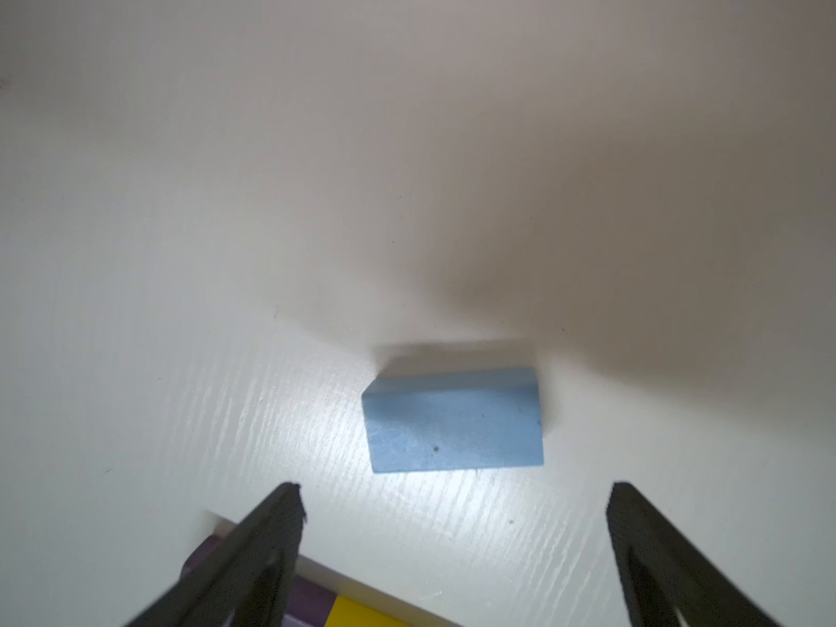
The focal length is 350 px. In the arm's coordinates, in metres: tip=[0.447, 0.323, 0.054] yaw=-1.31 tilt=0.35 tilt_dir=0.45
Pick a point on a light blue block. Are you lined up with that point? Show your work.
Light blue block: pixel (455, 424)
Going straight down, the gripper lands at: (456, 455)
Error right in the image ≈ 0.000 m
Error up in the image ≈ 0.010 m
Image right, in the arm's axes = (cos(yaw), sin(yaw)) = (cos(-1.31), sin(-1.31)) = (0.258, -0.966)
Image up, in the arm's axes = (-sin(yaw), cos(yaw)) = (0.966, 0.258)
Move = error right × image right + error up × image up = 0.000 × (0.258, -0.966) + 0.010 × (0.966, 0.258) = (0.010, 0.003) m
Target = tip + move = (0.447, 0.323) + (0.010, 0.003) = (0.457, 0.326) m
Distance to move = √(0.010² + 0.003²) = 0.010 m
Lined up (within 0.02 m)? 0.010 < 0.02, so yes
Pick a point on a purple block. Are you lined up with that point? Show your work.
Purple block: pixel (316, 602)
Going straight down, the gripper lands at: (456, 455)
Error right in the image ≈ -0.058 m
Error up in the image ≈ -0.069 m
Image right, in the arm's axes = (cos(yaw), sin(yaw)) = (cos(-1.31), sin(-1.31)) = (0.258, -0.966)
Image up, in the arm's axes = (-sin(yaw), cos(yaw)) = (0.966, 0.258)
Move = error right × image right + error up × image up = -0.058 × (0.258, -0.966) + (-0.069) × (0.966, 0.258) = (-0.082, 0.038) m
Target = tip + move = (0.447, 0.323) + (-0.082, 0.038) = (0.365, 0.361) m
Distance to move = √((-0.082)² + 0.038²) = 0.090 m
Lined up (within 0.02 m)? 0.090 ≥ 0.02, so no
